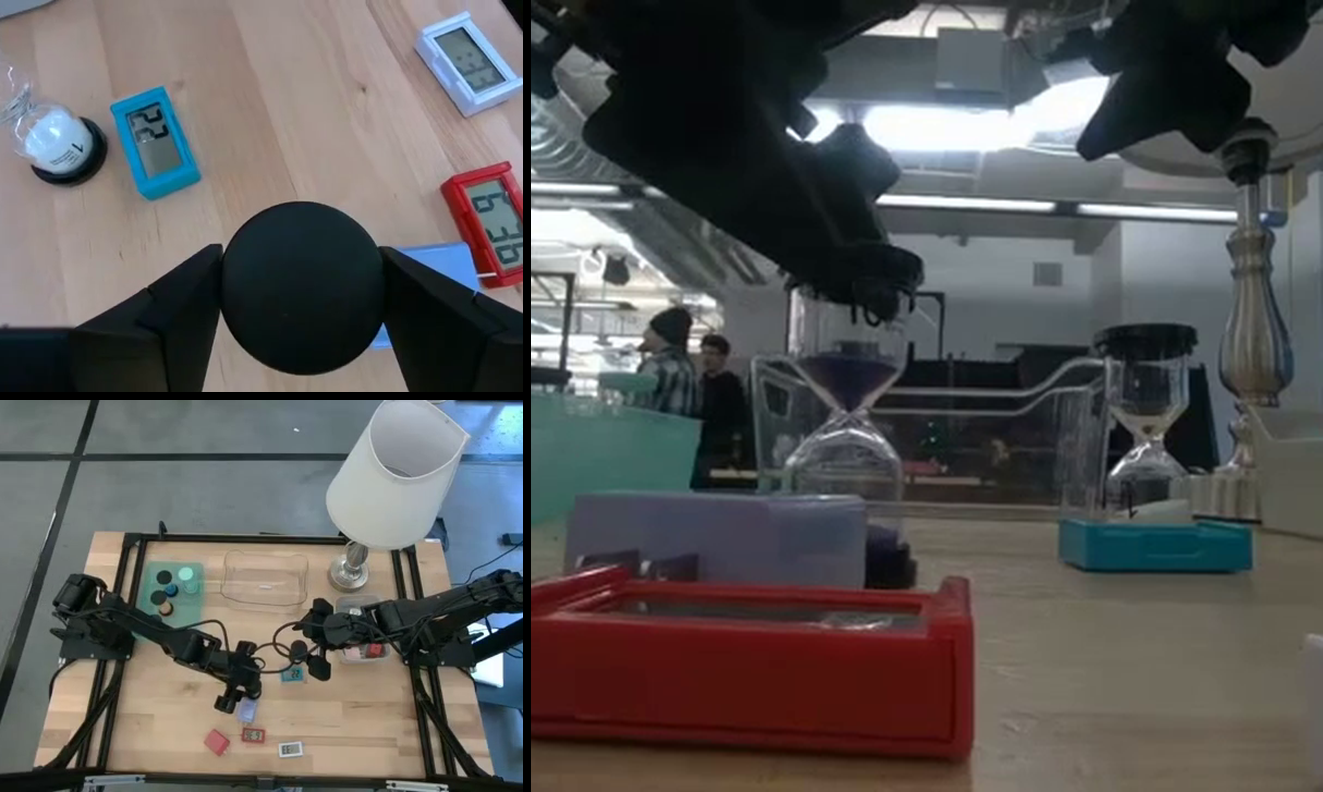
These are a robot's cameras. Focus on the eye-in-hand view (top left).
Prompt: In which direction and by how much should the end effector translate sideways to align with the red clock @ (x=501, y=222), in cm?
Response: 11.6 centimetres right, more or less.

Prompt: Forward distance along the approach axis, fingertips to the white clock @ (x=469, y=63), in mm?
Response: About 139 millimetres.

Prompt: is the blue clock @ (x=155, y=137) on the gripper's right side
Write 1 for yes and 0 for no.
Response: 0

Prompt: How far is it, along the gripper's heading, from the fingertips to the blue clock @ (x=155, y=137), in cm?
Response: 11.2 centimetres or so.

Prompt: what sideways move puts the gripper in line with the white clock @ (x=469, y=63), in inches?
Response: Something like 4.6 inches right.

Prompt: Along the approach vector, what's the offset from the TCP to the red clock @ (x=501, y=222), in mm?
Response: About 75 millimetres.

